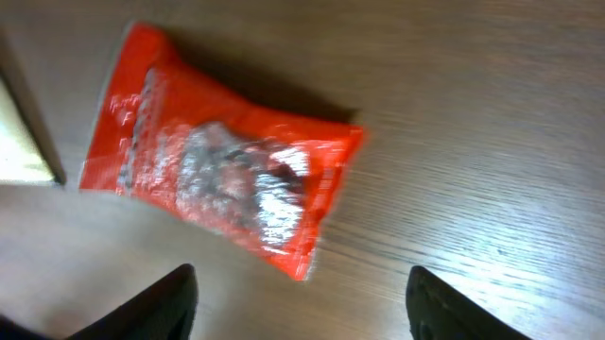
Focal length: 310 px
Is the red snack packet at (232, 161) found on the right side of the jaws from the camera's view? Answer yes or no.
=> no
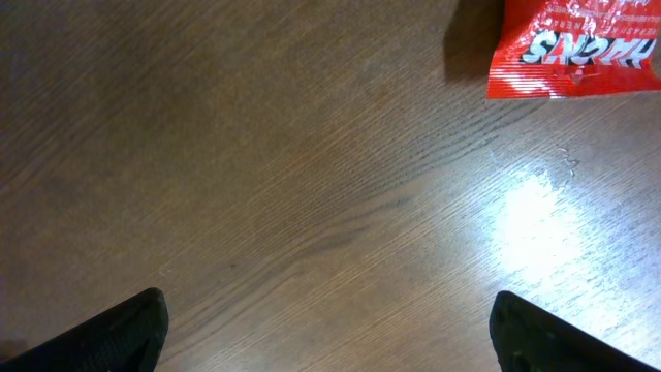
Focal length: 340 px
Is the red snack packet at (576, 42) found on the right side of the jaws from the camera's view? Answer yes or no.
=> yes
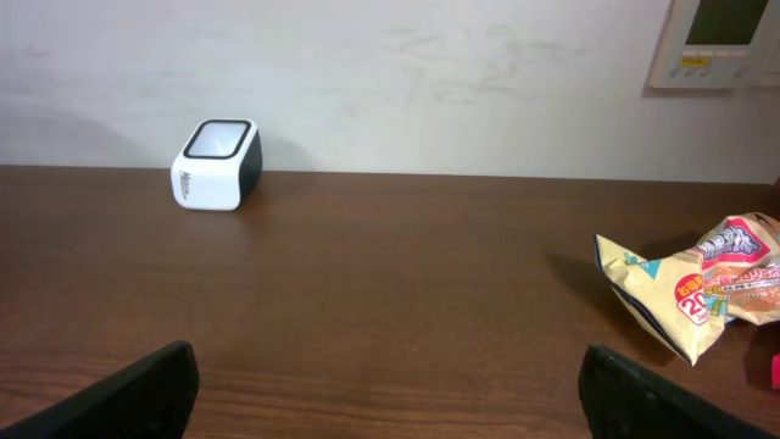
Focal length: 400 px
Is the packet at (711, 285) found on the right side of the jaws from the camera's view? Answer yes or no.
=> yes
